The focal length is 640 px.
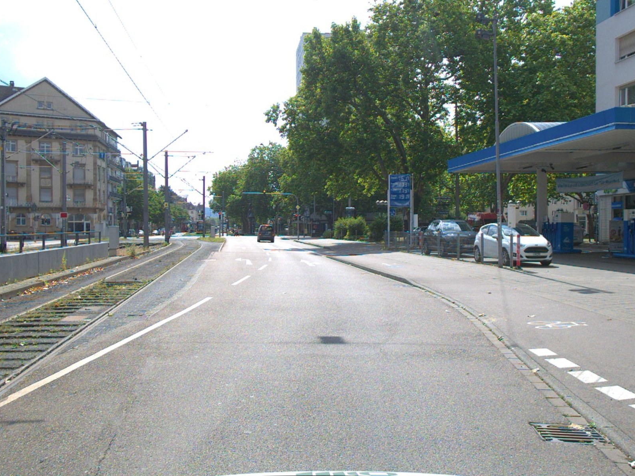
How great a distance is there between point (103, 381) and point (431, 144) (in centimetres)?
4759

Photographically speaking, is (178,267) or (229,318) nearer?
(229,318)

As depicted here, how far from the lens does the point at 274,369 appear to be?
714 cm

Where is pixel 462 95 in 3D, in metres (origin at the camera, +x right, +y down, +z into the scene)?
(10.93, -10.23, 48.31)

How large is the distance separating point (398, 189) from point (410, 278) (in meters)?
20.6

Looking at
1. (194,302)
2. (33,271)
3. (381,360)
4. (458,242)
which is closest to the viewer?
(381,360)

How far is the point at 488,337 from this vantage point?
9.43 metres

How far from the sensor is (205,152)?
39.7 meters

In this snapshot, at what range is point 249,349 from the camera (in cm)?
829

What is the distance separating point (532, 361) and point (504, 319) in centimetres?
334

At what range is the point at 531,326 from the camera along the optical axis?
10287mm

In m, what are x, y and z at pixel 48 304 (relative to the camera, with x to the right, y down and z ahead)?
(-5.11, 1.21, 12.14)

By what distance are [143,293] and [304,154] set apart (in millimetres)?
39429

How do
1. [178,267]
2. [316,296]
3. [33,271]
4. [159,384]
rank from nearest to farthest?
[159,384] → [316,296] → [33,271] → [178,267]

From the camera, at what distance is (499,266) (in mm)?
21339

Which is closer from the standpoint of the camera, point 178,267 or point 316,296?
point 316,296

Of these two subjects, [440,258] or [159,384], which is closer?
[159,384]

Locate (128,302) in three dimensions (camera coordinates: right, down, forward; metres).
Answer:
(-3.84, 1.24, 12.99)

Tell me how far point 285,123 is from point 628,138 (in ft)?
110

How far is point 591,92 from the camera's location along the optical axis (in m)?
48.0

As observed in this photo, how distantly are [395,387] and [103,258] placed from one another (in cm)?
2179

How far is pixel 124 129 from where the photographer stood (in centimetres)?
3897

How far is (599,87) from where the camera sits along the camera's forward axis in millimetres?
40954
